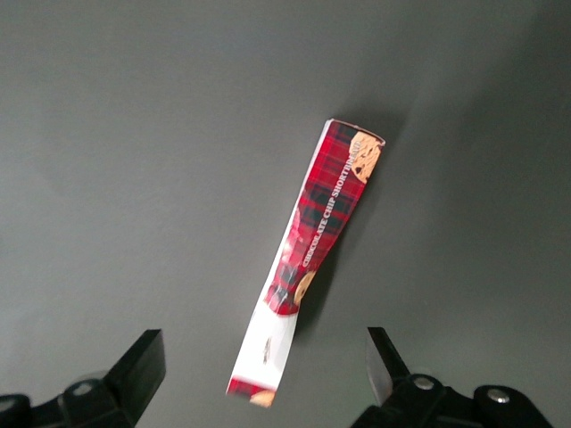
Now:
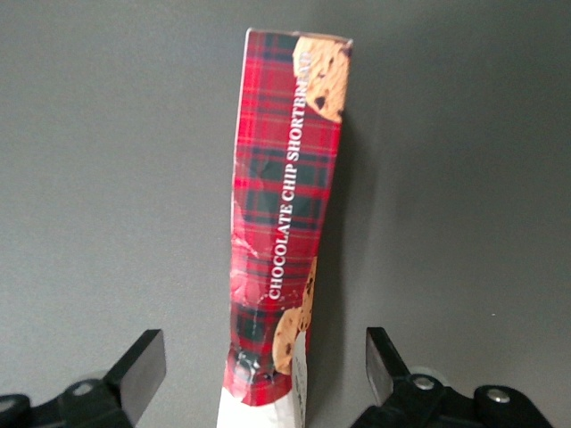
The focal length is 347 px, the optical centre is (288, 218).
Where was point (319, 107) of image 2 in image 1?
[357, 172]
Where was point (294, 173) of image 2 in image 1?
[333, 203]
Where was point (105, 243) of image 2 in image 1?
[190, 196]
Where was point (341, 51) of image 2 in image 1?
[377, 146]
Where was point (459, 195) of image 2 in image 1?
[427, 226]
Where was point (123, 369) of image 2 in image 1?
on the gripper
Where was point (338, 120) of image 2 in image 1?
[365, 182]
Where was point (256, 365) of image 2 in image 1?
[285, 296]
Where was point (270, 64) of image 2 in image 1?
[337, 142]
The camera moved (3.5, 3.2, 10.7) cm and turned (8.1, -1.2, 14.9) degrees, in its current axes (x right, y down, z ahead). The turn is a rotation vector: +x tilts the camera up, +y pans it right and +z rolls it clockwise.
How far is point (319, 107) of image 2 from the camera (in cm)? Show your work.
Same point in image 1: (357, 172)
Lens distortion: small
Without the rotation = (357, 172) rotated by (-8.1, 1.2, -14.9) degrees = (356, 204)
Parallax in y = 204 - 107 = 97 px
Pixels from centre = 204 - 218 = -14 px
Depth = (focal length · move down - pixels from centre · move ahead) / parallax = (347 · 3.2 - (-14) · 10.7) / 97 = (1110.4 - (-149.8)) / 97 = 1260.2 / 97 = 13.0 cm
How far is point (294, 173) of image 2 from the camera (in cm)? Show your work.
Same point in image 1: (333, 203)
Lens distortion: small
Without the rotation = (333, 203) rotated by (-8.1, 1.2, -14.9) degrees = (341, 240)
Parallax in y = 240 - 173 = 67 px
Pixels from centre = 240 - 218 = 22 px
Depth = (focal length · move down - pixels from centre · move ahead) / parallax = (347 · 3.2 - 22 · 10.7) / 67 = (1110.4 - 235.4) / 67 = 875 / 67 = 13.1 cm
